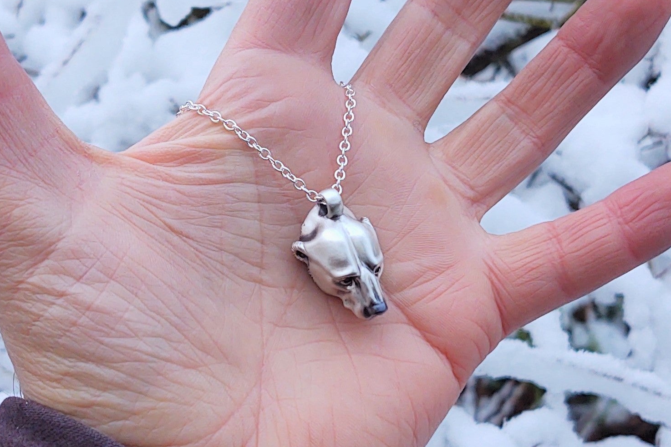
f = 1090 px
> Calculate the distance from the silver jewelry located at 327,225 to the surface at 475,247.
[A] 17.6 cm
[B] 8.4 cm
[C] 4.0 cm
C
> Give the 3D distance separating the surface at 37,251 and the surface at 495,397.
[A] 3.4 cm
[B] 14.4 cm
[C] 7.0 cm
B
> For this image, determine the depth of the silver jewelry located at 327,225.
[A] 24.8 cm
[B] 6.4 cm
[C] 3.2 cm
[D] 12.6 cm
A
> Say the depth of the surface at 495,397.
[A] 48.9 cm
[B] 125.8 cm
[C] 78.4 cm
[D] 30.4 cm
D
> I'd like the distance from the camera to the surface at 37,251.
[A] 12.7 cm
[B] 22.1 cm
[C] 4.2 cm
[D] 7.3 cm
B
